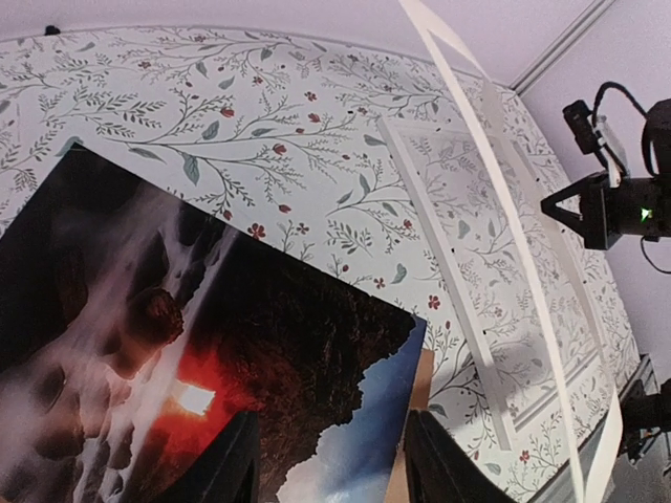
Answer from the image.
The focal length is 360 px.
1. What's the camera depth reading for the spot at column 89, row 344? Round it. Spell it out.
nine inches
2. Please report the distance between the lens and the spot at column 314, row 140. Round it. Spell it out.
sixteen inches
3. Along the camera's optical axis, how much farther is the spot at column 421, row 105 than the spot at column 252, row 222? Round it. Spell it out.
eight inches
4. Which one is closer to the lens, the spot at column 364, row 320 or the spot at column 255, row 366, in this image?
the spot at column 255, row 366
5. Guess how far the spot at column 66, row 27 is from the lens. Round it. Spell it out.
thirteen inches
